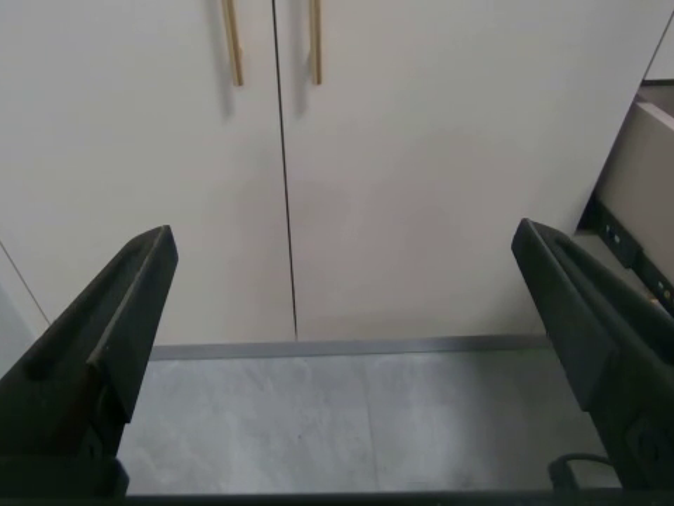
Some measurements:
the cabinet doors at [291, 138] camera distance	0.527 m
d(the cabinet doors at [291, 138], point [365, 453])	0.510 m
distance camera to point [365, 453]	0.737 m
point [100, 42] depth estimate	0.444 m
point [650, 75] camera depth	0.515 m
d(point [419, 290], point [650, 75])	0.383 m
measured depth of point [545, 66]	0.499 m
